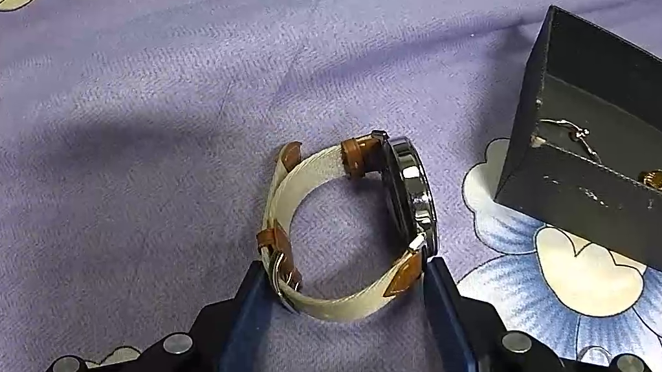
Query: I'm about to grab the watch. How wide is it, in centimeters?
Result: 5.7cm
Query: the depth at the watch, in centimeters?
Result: 13.9cm
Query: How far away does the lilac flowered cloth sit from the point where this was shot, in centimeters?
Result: 12.8cm
